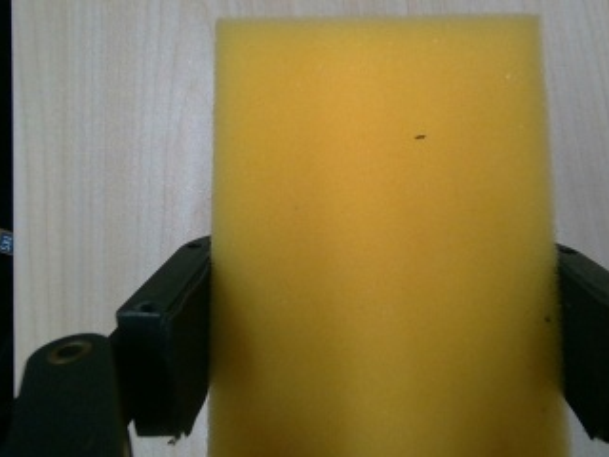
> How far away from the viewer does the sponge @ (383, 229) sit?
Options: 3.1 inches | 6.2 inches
3.1 inches
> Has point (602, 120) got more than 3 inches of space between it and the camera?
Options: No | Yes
Yes
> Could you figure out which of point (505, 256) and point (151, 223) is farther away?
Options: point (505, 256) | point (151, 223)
point (151, 223)
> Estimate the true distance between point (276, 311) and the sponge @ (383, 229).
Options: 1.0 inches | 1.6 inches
1.0 inches
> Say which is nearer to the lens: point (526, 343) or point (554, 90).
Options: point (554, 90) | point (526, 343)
point (526, 343)
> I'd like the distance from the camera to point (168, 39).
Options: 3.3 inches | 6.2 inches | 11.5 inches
6.2 inches
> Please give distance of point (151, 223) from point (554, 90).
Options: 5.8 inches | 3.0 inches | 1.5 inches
5.8 inches
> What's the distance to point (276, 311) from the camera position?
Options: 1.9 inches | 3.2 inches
3.2 inches
